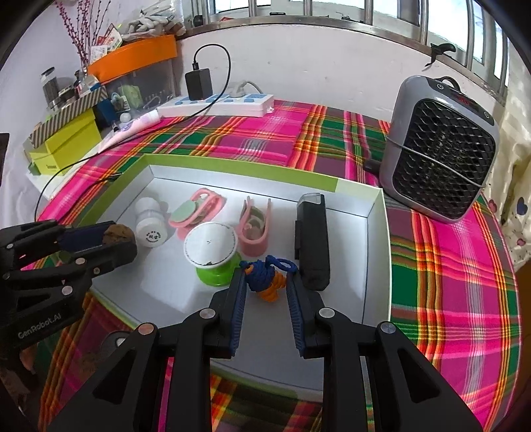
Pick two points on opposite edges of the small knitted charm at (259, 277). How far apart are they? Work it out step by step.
True size ≈ 2.3 cm
Endpoints: (251, 290), (274, 257)
Size in the image = √((274 - 251)² + (290 - 257)²) = 40 px
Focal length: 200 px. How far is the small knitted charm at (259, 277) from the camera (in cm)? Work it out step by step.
Depth = focal length · true size / size in the image = 200 · 2.3 / 40 = 11.5 cm
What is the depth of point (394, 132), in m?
0.141
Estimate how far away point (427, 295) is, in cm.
11.5
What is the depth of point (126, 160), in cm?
25.5
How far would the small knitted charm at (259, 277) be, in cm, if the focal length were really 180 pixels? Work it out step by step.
Depth = focal length · true size / size in the image = 180 · 2.3 / 40 = 10.3 cm
